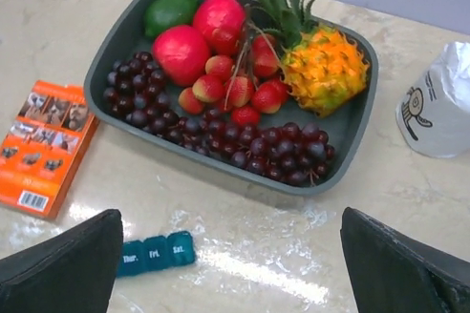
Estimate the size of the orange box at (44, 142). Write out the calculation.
Actual size ≈ 17.7 cm
Edge pixels: (14, 207), (70, 86)
Size in pixels = √((70 - 14)² + (207 - 86)²) = 133 px
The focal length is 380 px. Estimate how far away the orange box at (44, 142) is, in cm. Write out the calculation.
Distance from the camera = focal length × actual size / size in pixels = 380 × 17.7 / 133 = 50.6 cm
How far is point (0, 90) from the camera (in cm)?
54.1
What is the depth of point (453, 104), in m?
0.42
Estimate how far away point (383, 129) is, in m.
0.53
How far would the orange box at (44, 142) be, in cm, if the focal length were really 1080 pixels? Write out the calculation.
Distance from the camera = focal length × actual size / size in pixels = 1080 × 17.7 / 133 = 143.7 cm
